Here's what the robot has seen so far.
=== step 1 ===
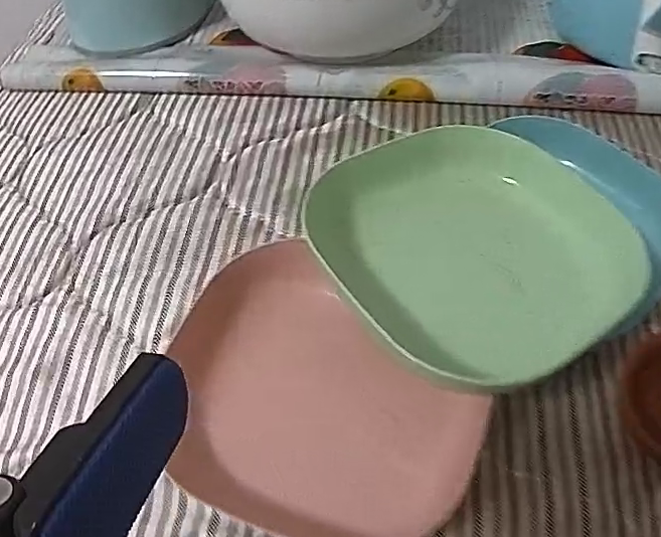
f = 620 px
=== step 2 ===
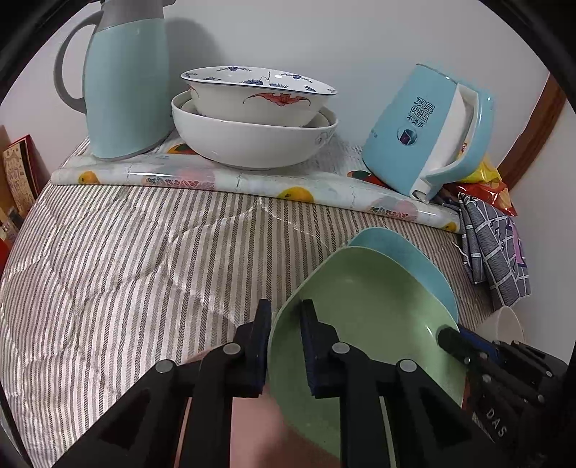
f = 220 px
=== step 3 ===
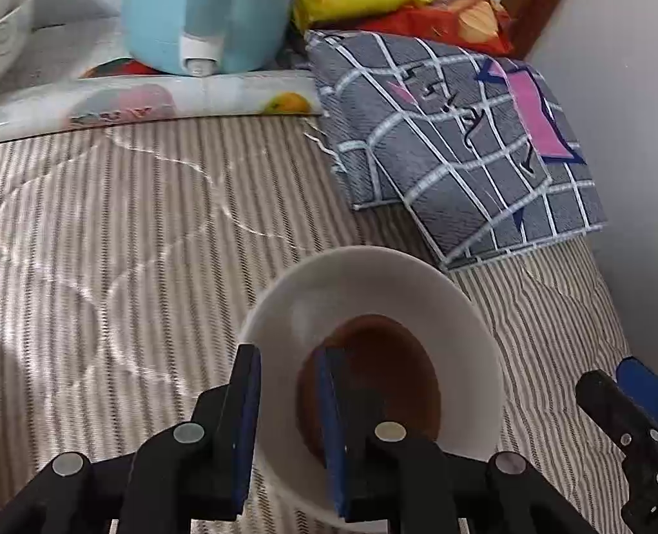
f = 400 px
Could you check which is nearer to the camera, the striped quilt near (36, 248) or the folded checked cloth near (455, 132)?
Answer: striped quilt
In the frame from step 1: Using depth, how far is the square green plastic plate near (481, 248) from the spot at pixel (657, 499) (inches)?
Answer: 5.9
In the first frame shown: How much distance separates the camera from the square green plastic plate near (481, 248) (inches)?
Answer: 11.7
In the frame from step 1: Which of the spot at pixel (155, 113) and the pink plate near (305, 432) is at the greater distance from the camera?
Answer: spot at pixel (155, 113)
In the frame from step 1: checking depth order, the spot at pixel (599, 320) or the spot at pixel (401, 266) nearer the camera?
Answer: spot at pixel (599, 320)
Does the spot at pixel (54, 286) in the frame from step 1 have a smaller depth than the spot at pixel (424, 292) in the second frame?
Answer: no
